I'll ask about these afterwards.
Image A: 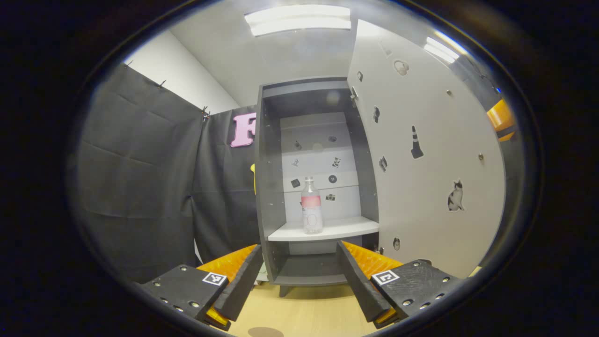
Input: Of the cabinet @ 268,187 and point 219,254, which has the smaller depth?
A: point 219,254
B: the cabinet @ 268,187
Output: B
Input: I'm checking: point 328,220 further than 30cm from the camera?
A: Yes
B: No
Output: A
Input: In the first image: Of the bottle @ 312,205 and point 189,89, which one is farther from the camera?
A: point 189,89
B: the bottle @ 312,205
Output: A
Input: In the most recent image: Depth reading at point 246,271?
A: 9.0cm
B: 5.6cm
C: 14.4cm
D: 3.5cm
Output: A
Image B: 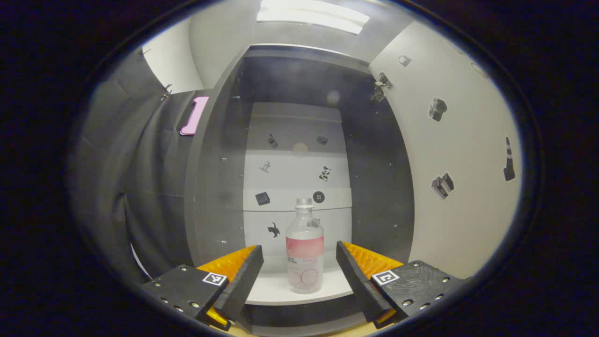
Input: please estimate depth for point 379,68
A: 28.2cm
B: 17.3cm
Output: A
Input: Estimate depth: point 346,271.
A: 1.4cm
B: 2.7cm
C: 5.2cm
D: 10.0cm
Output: D
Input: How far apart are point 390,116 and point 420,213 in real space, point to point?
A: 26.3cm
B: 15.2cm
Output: A
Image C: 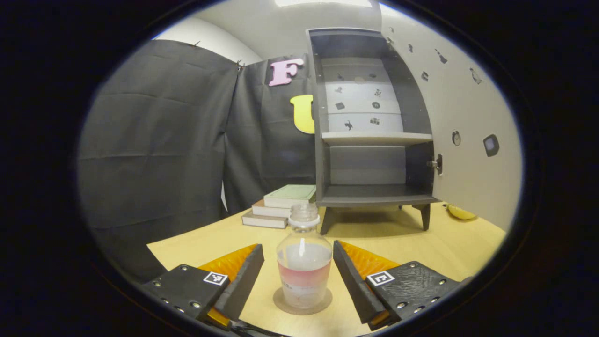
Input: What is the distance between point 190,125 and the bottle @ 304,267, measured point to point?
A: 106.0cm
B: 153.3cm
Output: A
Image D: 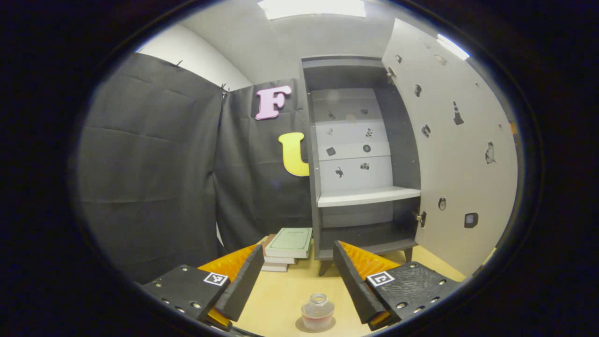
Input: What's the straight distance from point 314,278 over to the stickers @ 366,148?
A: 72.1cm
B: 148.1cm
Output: A
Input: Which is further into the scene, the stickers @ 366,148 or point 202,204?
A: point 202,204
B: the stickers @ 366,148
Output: A
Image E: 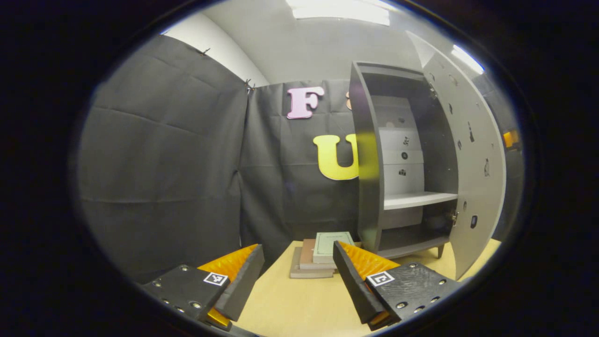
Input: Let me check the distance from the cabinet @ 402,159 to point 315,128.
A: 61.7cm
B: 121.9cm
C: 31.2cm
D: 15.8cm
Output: A
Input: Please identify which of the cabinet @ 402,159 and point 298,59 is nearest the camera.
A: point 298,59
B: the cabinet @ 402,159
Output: B
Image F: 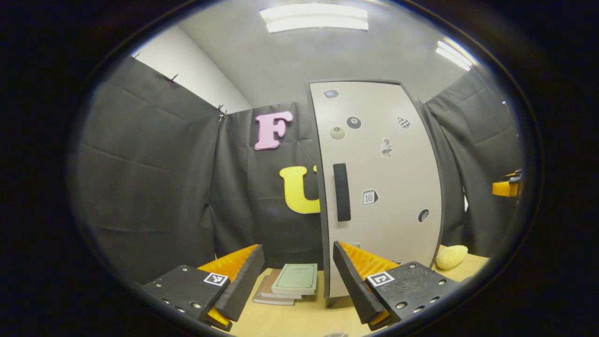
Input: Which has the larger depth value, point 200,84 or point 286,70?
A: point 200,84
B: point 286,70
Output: B
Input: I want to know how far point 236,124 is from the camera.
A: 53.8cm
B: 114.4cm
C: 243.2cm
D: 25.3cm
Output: B
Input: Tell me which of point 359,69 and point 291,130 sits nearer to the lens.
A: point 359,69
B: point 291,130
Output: B
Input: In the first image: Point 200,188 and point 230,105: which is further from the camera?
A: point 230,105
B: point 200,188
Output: A
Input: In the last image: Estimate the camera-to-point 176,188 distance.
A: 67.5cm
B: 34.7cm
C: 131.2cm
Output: A
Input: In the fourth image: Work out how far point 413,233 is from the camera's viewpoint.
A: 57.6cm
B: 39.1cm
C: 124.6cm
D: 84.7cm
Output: B
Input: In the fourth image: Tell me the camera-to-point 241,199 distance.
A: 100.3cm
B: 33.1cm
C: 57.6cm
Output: A
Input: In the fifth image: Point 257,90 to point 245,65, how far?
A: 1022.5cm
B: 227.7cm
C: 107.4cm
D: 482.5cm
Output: C
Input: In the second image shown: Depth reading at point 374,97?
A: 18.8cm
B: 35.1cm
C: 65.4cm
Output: B
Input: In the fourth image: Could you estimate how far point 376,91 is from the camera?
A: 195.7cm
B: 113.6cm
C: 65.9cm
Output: C
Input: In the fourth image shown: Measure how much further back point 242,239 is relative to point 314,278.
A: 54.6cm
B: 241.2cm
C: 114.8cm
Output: A
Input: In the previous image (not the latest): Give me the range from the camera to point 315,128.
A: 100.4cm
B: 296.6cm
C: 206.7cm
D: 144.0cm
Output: A
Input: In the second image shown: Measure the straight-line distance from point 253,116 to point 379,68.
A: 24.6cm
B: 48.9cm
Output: B
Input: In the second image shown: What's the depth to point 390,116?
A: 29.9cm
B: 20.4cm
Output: A
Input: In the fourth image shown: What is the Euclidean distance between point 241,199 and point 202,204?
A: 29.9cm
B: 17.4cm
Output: A
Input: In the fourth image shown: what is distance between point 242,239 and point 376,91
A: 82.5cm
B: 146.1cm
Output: B
